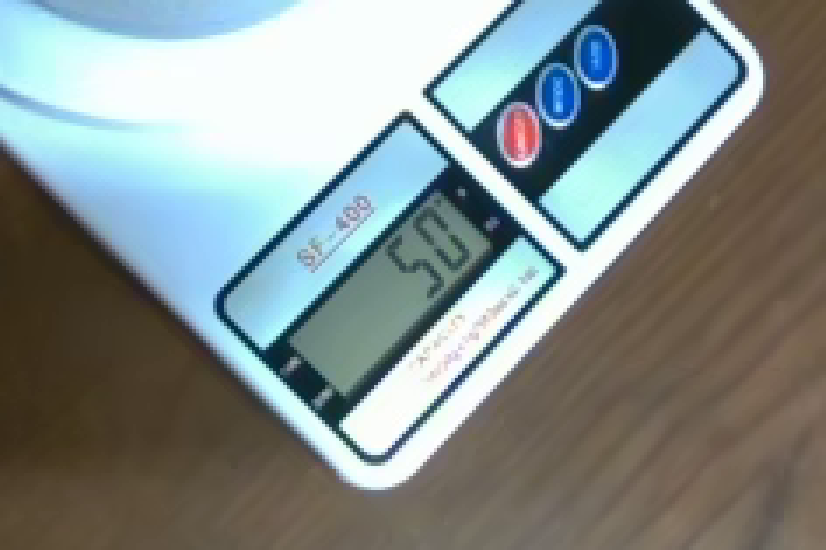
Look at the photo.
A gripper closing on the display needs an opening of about 0.020 m.
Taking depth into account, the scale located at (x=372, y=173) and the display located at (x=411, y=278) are 0.027 m apart.
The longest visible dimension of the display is 0.051 m.
